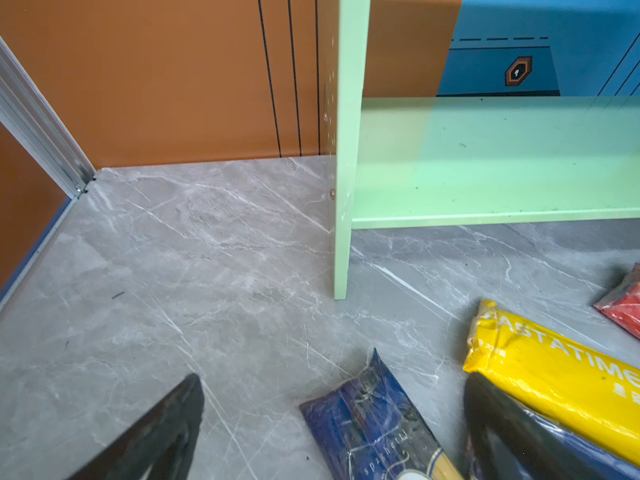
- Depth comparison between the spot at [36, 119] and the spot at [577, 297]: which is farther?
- The spot at [36, 119]
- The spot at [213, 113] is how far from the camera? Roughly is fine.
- About 44cm
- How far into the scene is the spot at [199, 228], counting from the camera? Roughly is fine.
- About 38cm
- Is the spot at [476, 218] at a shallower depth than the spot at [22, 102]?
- Yep
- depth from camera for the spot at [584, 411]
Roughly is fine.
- About 20cm
